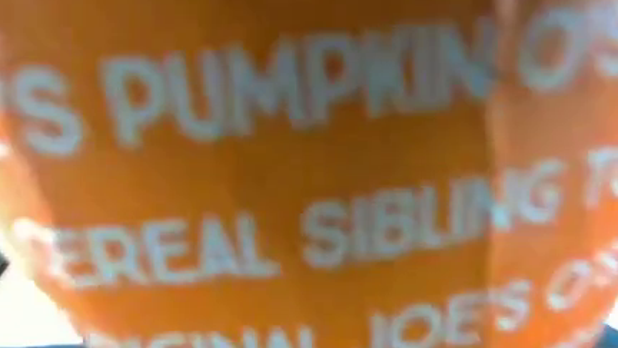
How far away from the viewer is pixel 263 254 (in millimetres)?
50

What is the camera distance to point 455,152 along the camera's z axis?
4.9 centimetres

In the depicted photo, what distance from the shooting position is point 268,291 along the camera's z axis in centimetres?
5.0

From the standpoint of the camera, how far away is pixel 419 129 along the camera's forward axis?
49 millimetres

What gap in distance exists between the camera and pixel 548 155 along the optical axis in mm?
51

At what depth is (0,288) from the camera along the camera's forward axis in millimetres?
475
